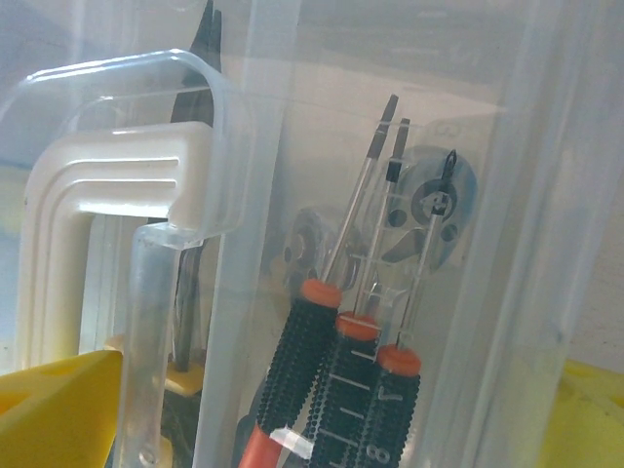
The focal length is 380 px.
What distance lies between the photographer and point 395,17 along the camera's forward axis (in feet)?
0.556

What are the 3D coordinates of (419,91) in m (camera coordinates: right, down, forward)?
(0.048, -0.063, 0.168)

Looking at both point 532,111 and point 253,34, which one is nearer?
point 532,111

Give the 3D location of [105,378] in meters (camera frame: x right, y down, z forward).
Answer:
(-0.047, 0.033, 0.086)

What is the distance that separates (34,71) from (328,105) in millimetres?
217

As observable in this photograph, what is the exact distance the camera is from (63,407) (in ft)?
0.237

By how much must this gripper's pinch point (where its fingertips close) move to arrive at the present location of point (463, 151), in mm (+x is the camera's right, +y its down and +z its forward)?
(64, -69, 68)

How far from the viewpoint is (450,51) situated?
0.162m

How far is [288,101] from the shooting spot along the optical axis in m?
0.191

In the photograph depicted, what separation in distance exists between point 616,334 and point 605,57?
106mm

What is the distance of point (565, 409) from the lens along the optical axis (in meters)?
0.073

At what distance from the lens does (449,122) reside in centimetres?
16.4

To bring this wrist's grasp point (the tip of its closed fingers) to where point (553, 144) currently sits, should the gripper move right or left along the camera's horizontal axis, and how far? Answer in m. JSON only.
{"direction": "right", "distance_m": 0.093}

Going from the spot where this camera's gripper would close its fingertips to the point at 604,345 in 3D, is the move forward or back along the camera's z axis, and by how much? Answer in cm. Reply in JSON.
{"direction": "forward", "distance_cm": 5.6}

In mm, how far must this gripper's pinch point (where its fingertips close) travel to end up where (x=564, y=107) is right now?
139

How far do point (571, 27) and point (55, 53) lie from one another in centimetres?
29.2

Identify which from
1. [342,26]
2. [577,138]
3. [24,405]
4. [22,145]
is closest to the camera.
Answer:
[24,405]

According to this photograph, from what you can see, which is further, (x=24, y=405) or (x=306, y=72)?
(x=306, y=72)

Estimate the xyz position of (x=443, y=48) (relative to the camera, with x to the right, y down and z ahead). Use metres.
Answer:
(0.057, -0.080, 0.163)

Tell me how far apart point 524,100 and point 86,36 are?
25.5cm

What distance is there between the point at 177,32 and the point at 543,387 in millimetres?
235

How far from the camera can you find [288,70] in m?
0.191

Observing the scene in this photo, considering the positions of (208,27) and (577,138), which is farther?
(208,27)

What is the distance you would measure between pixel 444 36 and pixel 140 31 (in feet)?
0.568

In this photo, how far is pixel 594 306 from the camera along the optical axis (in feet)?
0.492

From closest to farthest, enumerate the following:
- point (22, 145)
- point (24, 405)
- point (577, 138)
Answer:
point (24, 405) → point (577, 138) → point (22, 145)

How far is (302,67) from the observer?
0.617ft
